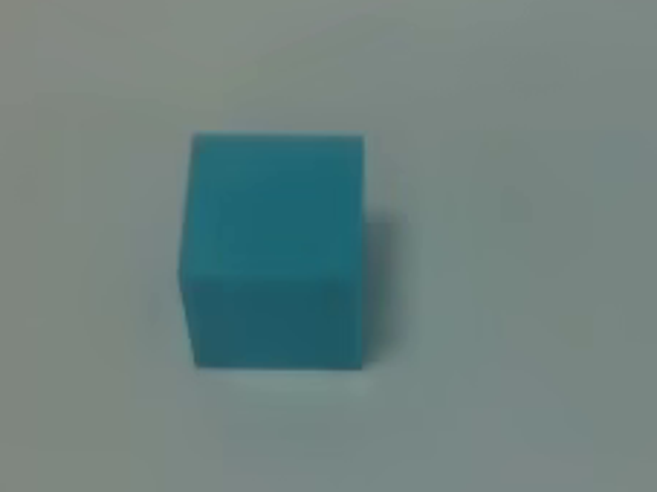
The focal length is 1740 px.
- Could you tell me the width of the blue cube located at (x=279, y=250)? Answer in a sentence.
- That'd be about 0.038 m.
- depth from camera for the blue cube located at (x=279, y=250)
Answer in a sentence.
- The blue cube located at (x=279, y=250) sits about 0.358 m away.
